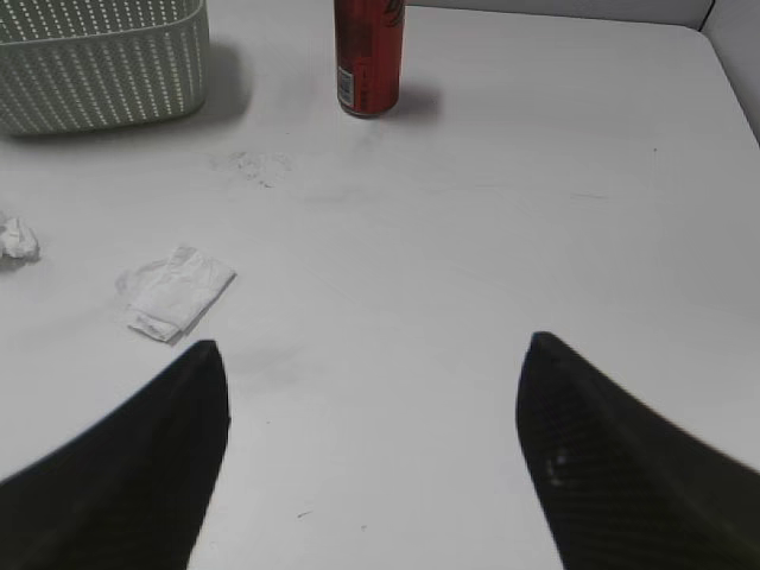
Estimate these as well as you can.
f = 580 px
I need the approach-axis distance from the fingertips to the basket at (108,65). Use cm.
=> 35.8 cm
